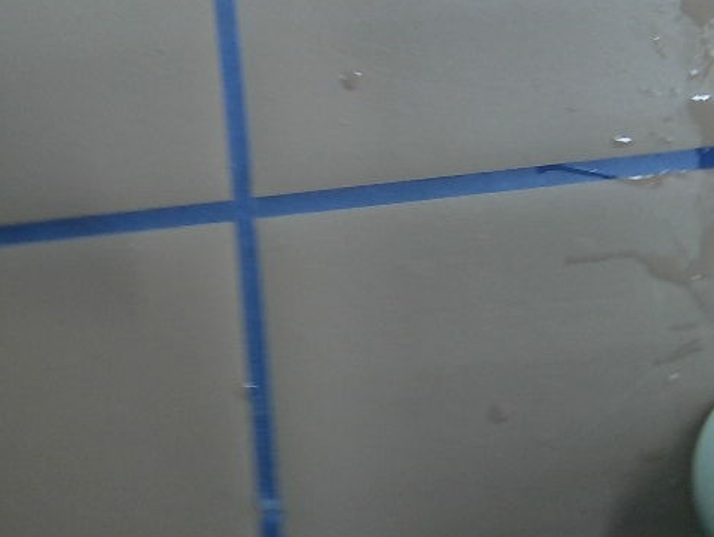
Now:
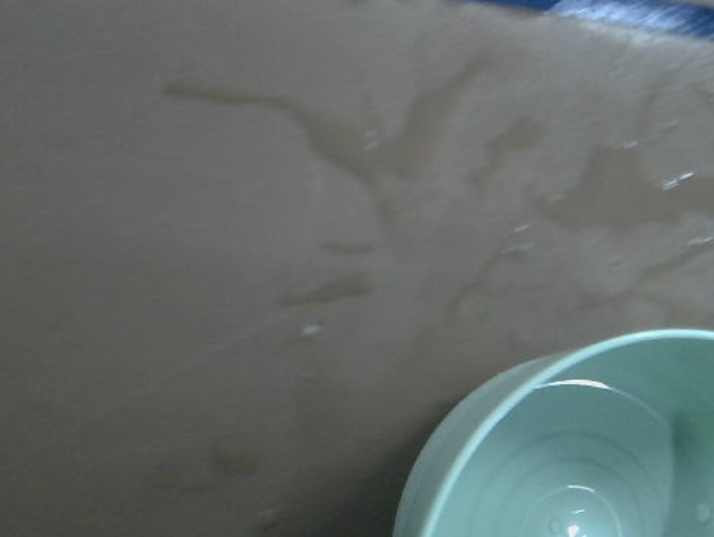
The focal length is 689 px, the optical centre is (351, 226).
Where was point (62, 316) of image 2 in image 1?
[542, 394]
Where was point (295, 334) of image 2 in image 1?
[665, 380]
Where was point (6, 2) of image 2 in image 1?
[475, 235]
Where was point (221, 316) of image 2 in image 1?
[623, 378]
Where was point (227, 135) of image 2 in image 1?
[603, 279]
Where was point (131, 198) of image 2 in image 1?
[561, 324]
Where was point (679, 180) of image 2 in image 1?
out of view
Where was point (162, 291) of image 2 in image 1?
[589, 371]
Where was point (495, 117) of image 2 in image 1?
out of view
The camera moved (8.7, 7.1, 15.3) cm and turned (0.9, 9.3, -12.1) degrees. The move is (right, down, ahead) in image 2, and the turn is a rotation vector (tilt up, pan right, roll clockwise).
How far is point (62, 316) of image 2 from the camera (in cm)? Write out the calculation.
In image 1: (542, 394)
Lens distortion: small
With the camera's turn undone = (542, 394) rotated by (-0.9, -9.3, 12.1) degrees = (388, 425)
Shift in x = 388 - 62 = 326 px
Pixels from centre = 388 - 351 = 37 px
Depth = (focal length * move right - pixels from centre * move ahead) / shift = (689 * 8.7 - 37 * 15.3) / 326 = (5994.3 - 566.1) / 326 = 5428.2 / 326 = 16.7 cm
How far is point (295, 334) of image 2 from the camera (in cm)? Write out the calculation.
In image 1: (665, 380)
Lens distortion: small
With the camera's turn undone = (665, 380) rotated by (-0.9, -9.3, 12.1) degrees = (502, 431)
Shift in x = 502 - 295 = 207 px
Pixels from centre = 502 - 351 = 151 px
Depth = (focal length * move right - pixels from centre * move ahead) / shift = (689 * 8.7 - 151 * 15.3) / 207 = (5994.3 - 2310.3) / 207 = 3684 / 207 = 17.8 cm
